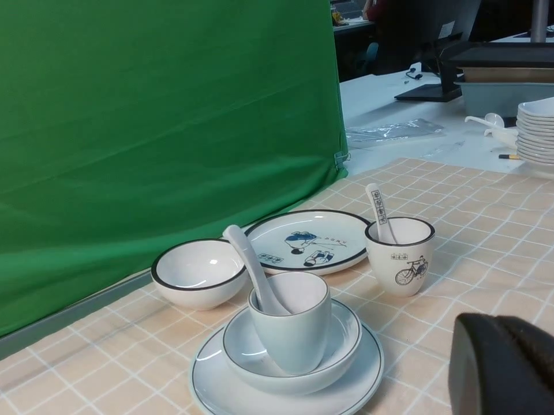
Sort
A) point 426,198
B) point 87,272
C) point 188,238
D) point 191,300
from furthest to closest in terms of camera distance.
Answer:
point 426,198
point 188,238
point 87,272
point 191,300

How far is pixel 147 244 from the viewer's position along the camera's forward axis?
0.720 m

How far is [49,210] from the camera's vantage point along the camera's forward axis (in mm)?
632

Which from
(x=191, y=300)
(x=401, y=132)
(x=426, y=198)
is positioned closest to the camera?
(x=191, y=300)

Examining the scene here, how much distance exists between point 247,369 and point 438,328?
21.0 cm

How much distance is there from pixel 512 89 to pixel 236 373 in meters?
1.071

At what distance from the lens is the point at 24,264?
2.030ft

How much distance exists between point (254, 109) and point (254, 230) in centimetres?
19.6

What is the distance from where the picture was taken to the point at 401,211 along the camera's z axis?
820 mm

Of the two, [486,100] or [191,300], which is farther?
[486,100]

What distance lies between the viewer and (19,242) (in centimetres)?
61.5

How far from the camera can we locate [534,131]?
0.875 metres

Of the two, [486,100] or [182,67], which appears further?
[486,100]

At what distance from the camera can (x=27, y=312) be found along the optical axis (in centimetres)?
62.4

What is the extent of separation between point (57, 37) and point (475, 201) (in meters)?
0.633

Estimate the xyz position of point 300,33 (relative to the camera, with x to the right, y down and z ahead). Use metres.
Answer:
(0.039, -0.283, 0.847)

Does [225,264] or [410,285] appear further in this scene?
[225,264]

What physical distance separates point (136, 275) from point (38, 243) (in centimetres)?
13.1

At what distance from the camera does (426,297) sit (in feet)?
1.926

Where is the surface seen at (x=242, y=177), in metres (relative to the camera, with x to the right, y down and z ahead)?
(-0.054, -0.046, 0.815)

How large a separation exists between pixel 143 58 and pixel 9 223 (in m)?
0.258

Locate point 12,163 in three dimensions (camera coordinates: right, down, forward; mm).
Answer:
(-296, -49, 599)

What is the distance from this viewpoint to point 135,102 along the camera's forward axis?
681 millimetres
